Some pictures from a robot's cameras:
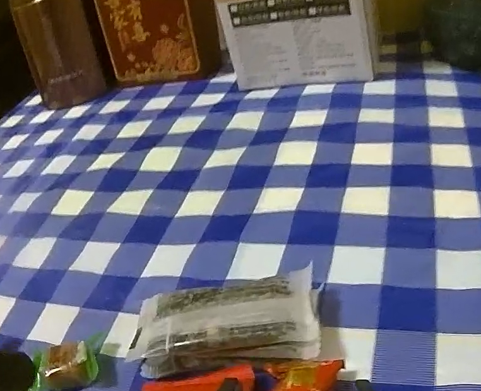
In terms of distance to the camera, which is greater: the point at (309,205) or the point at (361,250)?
the point at (309,205)
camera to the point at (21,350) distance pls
around 9.3 inches
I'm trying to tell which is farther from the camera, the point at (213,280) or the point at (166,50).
the point at (166,50)
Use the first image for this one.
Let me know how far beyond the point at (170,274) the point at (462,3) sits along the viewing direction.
around 4.2 inches
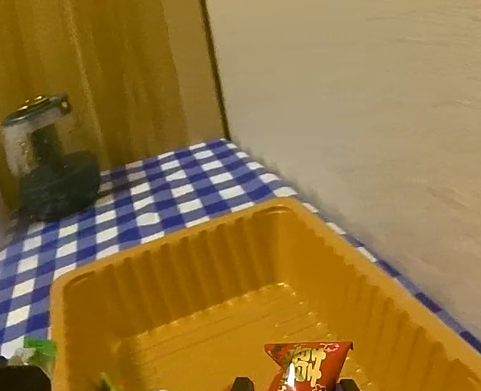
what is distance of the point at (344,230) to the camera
around 18.3 inches
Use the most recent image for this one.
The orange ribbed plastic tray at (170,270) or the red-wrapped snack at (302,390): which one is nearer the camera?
the red-wrapped snack
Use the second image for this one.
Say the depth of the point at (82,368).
around 11.0 inches
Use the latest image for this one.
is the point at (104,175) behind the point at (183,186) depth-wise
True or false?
true
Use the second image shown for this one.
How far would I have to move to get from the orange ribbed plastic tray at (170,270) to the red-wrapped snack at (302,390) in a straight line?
around 10.2 inches
